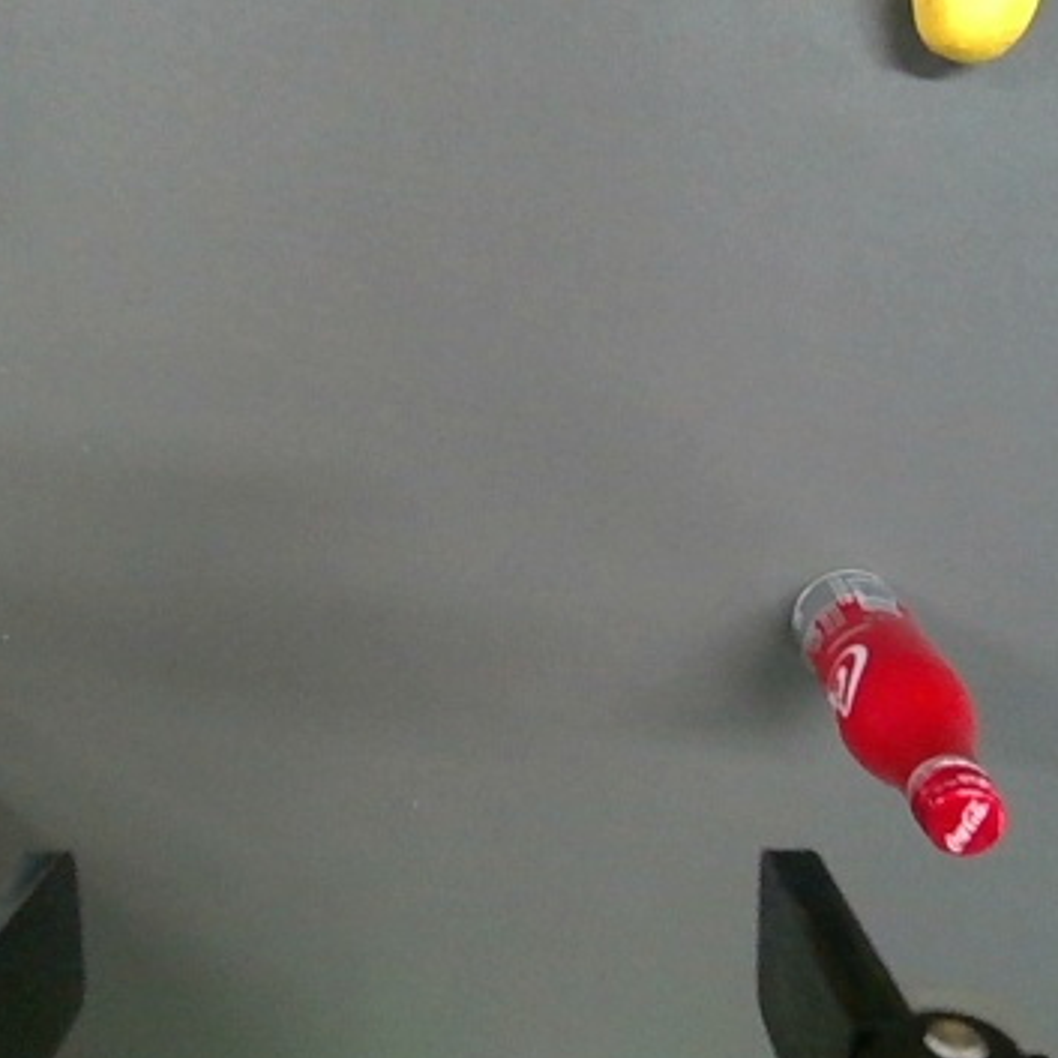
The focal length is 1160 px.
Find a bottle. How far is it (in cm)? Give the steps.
Pixel: (900, 702)
Opposite edges: (851, 753), (953, 674)
Size in the image = √((953 - 851)² + (753 - 674)²) = 129 px
True size ≈ 5.0 cm
Distance = focal length × true size / size in the image = 1160 × 5.0 / 129 = 45.0 cm
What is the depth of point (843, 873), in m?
0.59
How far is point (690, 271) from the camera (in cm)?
51.9
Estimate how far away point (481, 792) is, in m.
0.59
